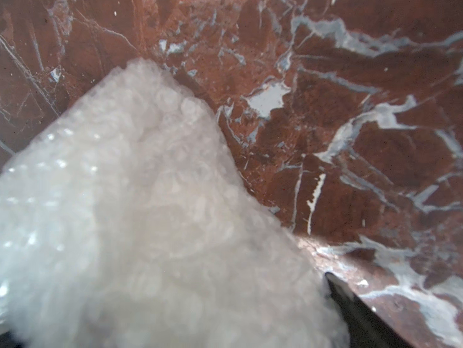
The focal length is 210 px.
(1) Before grasping the bubble wrap at pixel (112, 277), what lateral and vertical alignment move is needed?
a) 3.9 cm left, 2.1 cm up b) 3.9 cm left, 2.1 cm down c) 3.9 cm right, 2.1 cm down d) 3.9 cm right, 2.1 cm up
Solution: a) 3.9 cm left, 2.1 cm up
